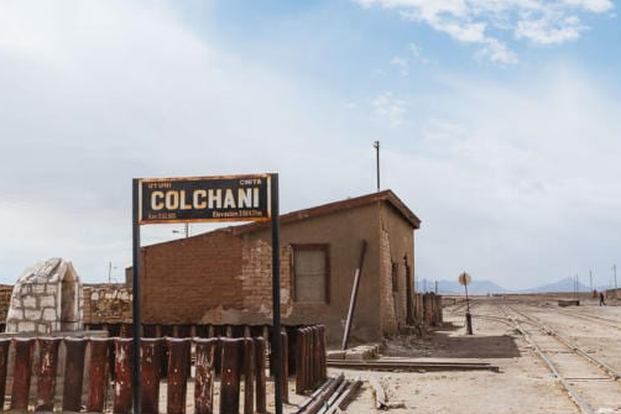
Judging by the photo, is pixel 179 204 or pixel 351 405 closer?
pixel 179 204

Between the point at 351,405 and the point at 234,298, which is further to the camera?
the point at 234,298

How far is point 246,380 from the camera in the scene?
1052 centimetres

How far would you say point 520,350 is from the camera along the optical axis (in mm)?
23235

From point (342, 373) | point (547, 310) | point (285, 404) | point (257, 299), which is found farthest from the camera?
point (547, 310)

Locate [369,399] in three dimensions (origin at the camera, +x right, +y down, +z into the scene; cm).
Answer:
(87, 284, 1288)

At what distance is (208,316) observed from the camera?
2344 cm

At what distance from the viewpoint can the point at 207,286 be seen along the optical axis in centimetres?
2347

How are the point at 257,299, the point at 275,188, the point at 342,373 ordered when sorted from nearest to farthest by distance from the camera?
the point at 275,188, the point at 342,373, the point at 257,299

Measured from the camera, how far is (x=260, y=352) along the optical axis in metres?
10.9

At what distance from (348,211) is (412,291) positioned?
972cm

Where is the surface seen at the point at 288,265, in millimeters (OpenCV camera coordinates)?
(-579, 1566, 23473)

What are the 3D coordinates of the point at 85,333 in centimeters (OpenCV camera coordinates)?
(-334, 188, 1304)

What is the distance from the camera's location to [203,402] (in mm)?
10500

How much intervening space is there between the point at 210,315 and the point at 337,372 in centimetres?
737

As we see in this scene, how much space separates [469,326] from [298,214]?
31.5ft

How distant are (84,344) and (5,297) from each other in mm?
16820

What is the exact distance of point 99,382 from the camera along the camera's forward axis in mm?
10853

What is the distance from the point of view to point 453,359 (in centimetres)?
1979

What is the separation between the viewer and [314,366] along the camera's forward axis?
13900 mm

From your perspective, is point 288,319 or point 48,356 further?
point 288,319

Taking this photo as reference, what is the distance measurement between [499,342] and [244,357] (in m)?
17.4

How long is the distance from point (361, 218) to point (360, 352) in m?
5.52
